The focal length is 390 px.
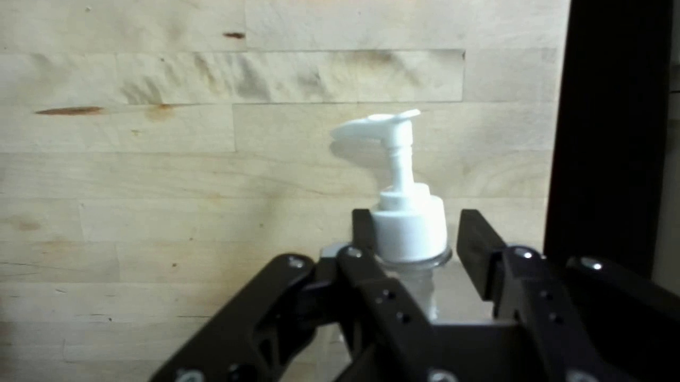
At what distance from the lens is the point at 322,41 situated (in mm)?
182

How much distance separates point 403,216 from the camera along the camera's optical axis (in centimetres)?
15.1

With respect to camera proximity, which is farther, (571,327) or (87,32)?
(87,32)

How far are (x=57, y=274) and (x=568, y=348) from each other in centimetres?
24.0

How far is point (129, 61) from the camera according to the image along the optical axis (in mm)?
186

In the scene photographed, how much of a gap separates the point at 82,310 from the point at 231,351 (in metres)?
0.180

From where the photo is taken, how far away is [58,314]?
0.216 metres

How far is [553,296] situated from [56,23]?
23.0 centimetres

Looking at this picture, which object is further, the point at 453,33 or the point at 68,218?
the point at 68,218

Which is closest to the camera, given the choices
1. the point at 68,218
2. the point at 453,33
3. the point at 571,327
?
the point at 571,327

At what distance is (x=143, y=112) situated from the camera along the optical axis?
0.191 metres

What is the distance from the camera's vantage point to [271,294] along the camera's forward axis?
4.05 inches

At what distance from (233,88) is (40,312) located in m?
0.166

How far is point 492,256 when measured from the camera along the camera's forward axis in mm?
132

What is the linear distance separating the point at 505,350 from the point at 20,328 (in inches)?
10.10

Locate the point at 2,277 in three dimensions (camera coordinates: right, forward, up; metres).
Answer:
(-0.184, 0.211, -0.046)

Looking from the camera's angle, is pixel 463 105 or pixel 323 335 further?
pixel 323 335

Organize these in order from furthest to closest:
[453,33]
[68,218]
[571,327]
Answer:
[68,218], [453,33], [571,327]

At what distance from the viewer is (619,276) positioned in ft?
0.370

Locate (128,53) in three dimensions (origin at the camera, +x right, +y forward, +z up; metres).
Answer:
(-0.102, 0.185, 0.066)

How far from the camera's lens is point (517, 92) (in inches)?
7.30

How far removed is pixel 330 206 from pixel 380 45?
8.1cm

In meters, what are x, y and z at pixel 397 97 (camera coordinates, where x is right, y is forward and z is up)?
(0.026, 0.187, 0.045)
